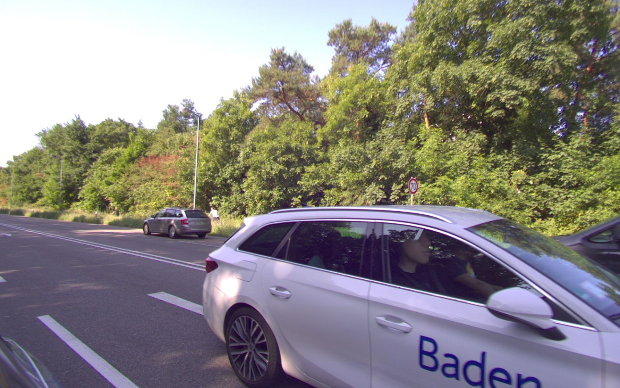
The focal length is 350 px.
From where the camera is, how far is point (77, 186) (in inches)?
2174

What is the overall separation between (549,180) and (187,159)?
89.8ft

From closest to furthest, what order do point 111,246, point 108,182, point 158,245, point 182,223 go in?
point 111,246 → point 158,245 → point 182,223 → point 108,182

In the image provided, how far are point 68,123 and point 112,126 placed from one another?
7.60 metres

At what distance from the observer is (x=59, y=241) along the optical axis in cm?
1401

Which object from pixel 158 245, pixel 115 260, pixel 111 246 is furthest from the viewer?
pixel 158 245

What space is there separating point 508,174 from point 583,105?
8703 millimetres

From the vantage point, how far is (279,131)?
2818 cm

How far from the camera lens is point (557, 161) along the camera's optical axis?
14066mm

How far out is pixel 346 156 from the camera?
19632 mm

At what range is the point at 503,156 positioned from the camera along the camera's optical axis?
57.1 feet

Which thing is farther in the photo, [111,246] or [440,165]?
[440,165]

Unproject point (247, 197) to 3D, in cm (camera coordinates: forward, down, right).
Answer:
(2743, 27, -497)

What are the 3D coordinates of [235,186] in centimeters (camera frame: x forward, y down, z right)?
(2874, -66, -619)

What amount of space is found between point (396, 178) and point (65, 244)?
53.2 feet

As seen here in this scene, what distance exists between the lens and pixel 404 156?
58.7 feet

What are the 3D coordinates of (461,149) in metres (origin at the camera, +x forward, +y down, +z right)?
(16.87, -2.09, 7.40)

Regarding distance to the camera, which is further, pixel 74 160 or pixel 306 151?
pixel 74 160

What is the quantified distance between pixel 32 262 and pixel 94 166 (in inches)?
1860

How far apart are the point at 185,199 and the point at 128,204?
36.3 ft

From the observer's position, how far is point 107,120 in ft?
197

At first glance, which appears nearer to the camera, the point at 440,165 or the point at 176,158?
the point at 440,165

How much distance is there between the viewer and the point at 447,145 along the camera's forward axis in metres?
17.3
